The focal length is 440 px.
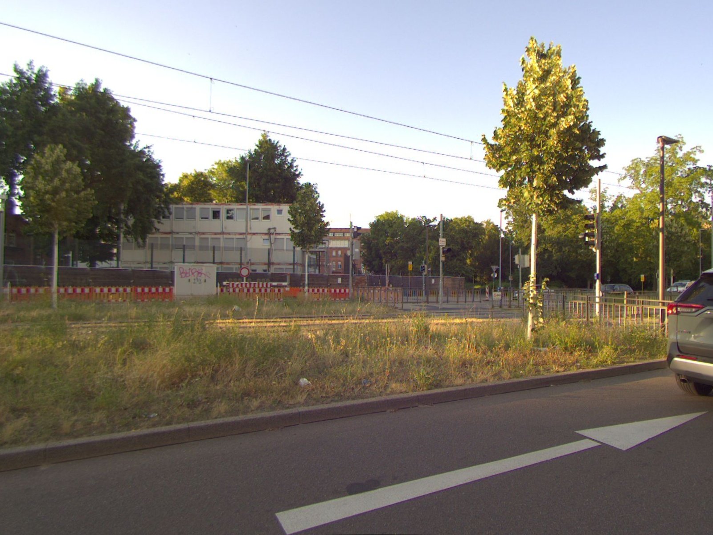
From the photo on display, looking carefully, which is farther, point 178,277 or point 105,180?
point 105,180

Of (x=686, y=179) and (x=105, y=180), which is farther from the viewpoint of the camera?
(x=686, y=179)

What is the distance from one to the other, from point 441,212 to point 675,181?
32455 millimetres

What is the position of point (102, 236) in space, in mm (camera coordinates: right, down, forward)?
(-32207, -3801, 57746)

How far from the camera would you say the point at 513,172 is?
9294 millimetres

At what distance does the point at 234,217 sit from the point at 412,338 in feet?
126

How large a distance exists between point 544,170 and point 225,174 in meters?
64.2

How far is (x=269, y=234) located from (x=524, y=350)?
125ft

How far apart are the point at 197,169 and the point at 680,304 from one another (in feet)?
224

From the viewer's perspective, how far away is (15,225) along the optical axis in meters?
54.4

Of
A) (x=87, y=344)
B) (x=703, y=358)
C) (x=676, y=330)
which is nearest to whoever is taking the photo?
(x=703, y=358)

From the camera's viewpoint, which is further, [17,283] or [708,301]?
[17,283]

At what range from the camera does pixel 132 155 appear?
3347cm

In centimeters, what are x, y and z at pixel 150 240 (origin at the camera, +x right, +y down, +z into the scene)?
(-1996, -256, 4394)

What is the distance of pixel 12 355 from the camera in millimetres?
6620

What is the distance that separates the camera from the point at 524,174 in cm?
941

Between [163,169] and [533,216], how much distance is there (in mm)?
35255

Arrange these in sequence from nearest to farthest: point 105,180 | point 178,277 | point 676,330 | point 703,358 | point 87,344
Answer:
point 703,358 < point 676,330 < point 87,344 < point 178,277 < point 105,180

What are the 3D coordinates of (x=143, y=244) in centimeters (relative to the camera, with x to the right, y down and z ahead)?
(-2059, -214, 4381)

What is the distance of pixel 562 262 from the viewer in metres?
62.5

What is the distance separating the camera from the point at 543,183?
8.39 meters

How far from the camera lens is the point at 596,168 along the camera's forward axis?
8.54 m

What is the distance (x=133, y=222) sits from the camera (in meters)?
36.8
